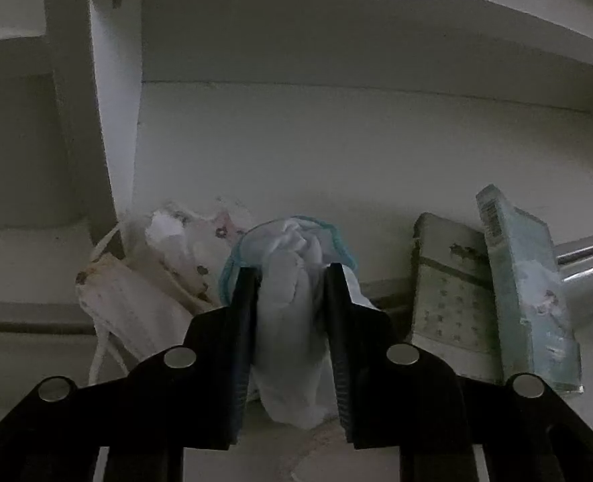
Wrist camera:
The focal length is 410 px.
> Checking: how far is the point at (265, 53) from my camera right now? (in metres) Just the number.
0.232
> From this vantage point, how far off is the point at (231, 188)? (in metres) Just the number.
0.194
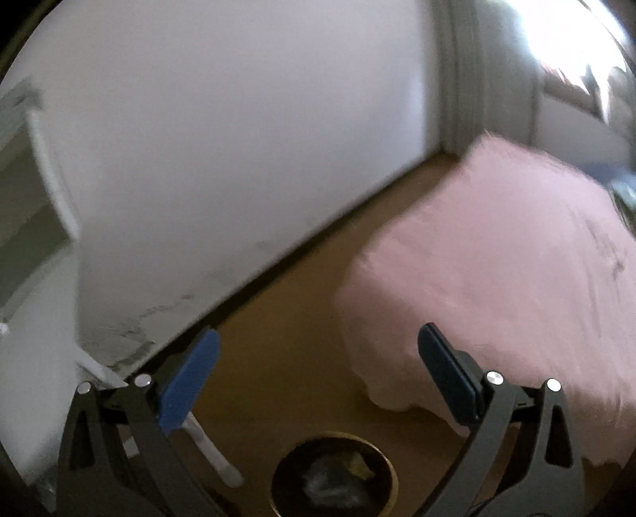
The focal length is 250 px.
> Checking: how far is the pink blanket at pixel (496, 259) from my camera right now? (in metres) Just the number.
0.438
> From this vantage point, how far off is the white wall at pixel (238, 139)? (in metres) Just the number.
0.665
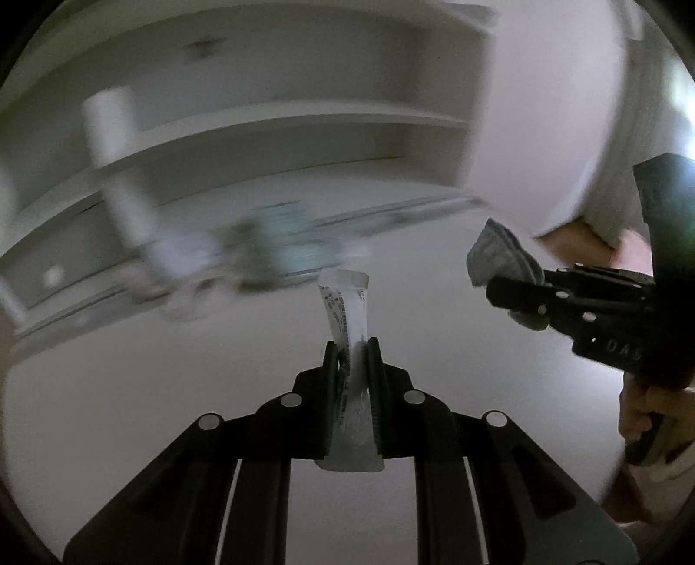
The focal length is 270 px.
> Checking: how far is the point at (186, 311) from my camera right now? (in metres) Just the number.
0.190
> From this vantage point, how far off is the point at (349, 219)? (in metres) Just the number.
0.289
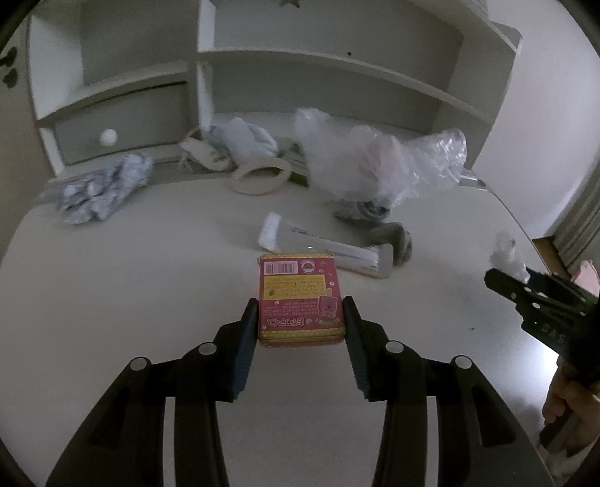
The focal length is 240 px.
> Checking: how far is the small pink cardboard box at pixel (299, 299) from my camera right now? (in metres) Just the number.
0.111
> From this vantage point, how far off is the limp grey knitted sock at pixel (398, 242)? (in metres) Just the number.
0.174
